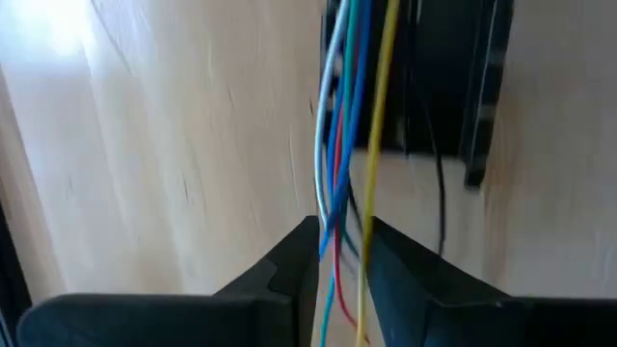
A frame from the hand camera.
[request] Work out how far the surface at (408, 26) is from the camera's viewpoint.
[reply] The z-distance from the camera to the surface at (408, 26) is 122 millimetres.
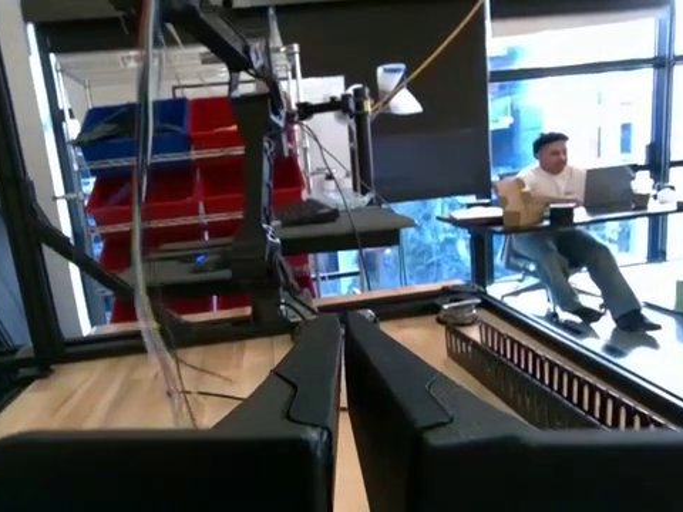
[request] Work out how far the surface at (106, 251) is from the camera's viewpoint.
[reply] The z-distance from the camera to the surface at (106, 251) is 2368 millimetres.
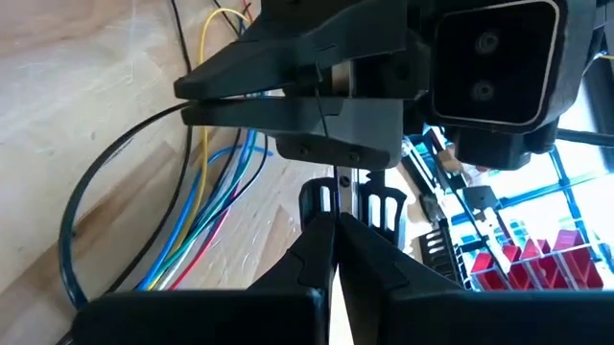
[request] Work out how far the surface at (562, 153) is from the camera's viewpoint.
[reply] The z-distance from the camera to the surface at (562, 153) is 3558 millimetres.
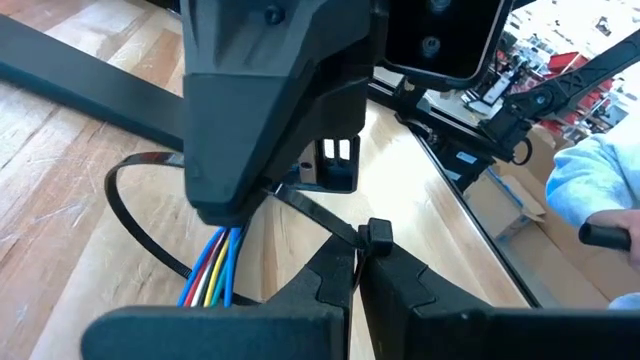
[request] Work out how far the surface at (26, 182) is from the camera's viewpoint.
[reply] The z-distance from the camera to the surface at (26, 182) is 149 millimetres.
